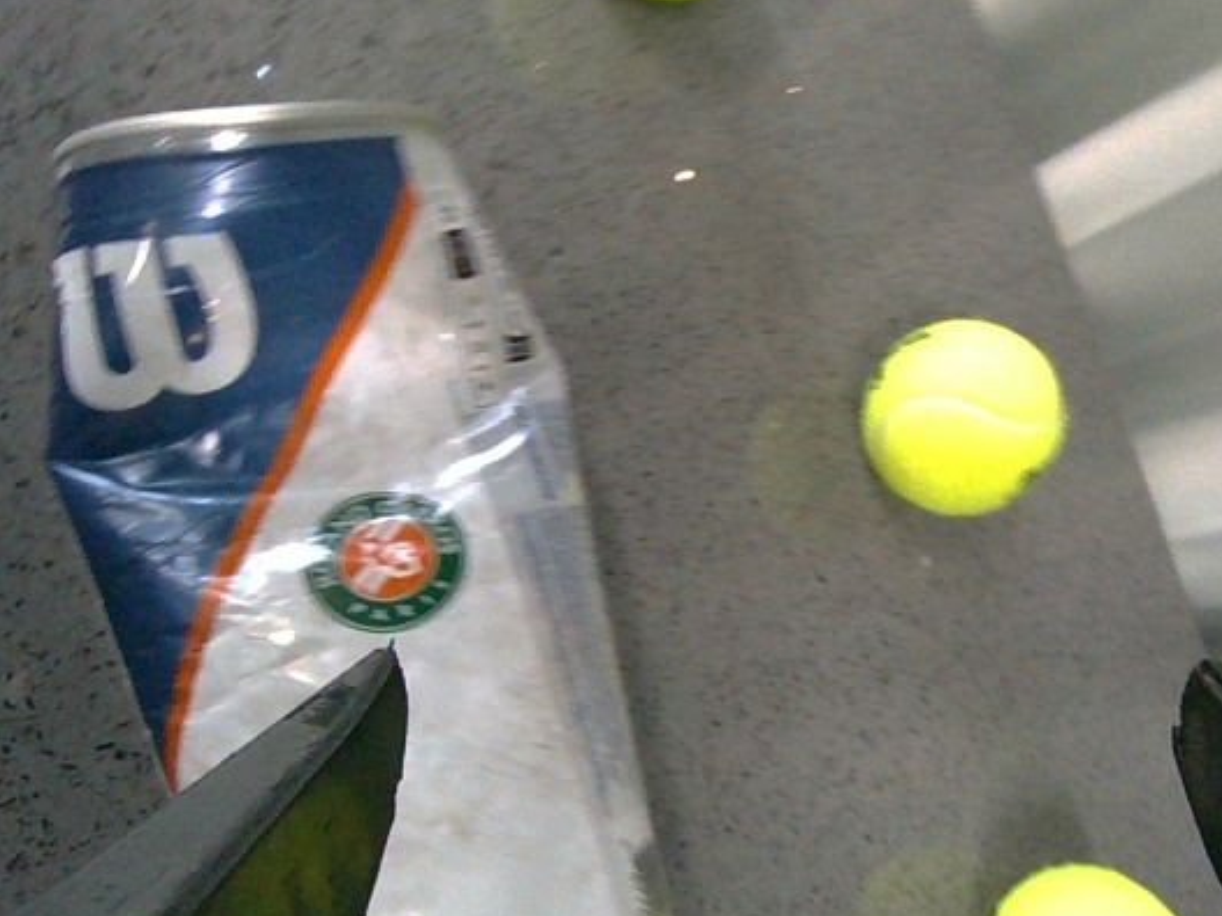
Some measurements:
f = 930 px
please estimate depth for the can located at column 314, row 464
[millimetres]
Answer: 174 mm
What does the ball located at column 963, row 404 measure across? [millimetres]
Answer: 65 mm
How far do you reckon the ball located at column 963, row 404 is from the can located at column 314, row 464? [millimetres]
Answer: 206 mm
